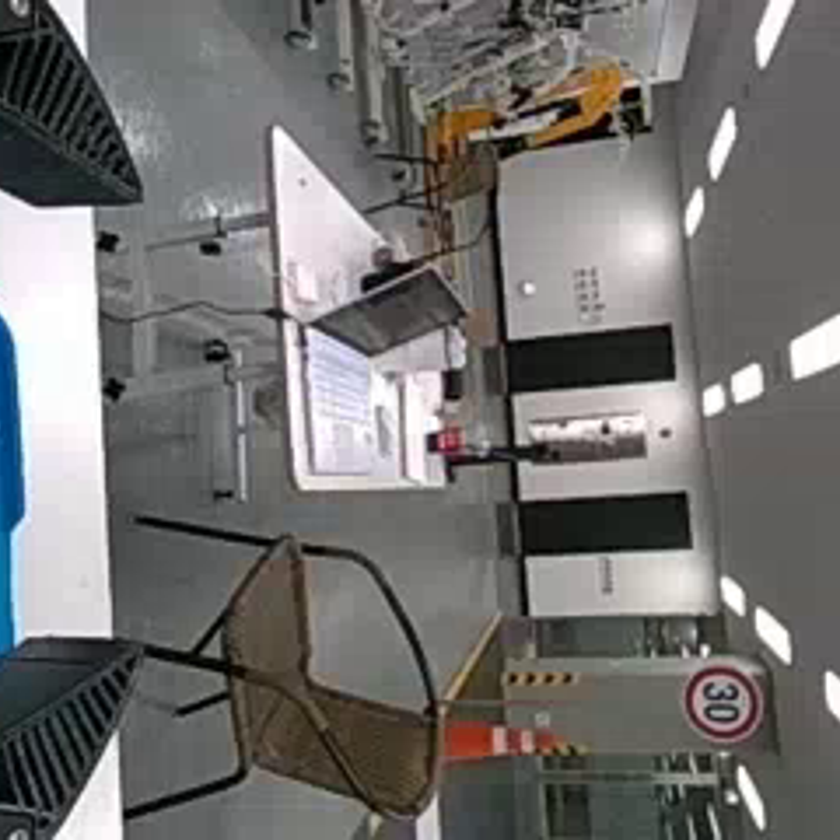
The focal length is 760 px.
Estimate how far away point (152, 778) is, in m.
1.929
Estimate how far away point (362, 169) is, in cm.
428.0
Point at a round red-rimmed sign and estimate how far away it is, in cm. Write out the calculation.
Position in the image: (722, 691)
Opposite edges: (684, 705), (761, 705)
Size in the image = 761 − 684 = 77 px
Real size ≈ 43.9 cm
Depth = focal length × real size / size in the image = 760 × 43.9 / 77 = 433.3 cm
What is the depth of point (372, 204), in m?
4.391
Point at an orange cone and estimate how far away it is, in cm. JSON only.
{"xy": [477, 743], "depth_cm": 454.8}
